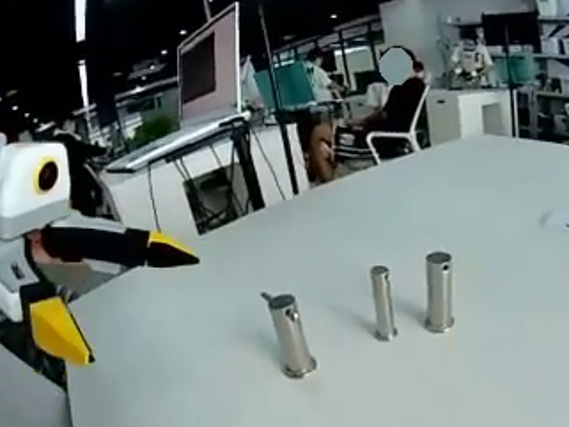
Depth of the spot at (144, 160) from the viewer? Approximately 643 millimeters.
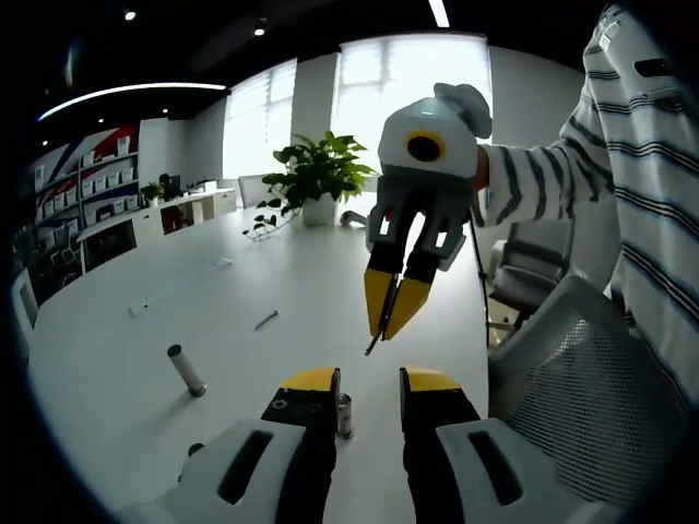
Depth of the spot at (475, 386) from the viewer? Approximately 229 millimeters.
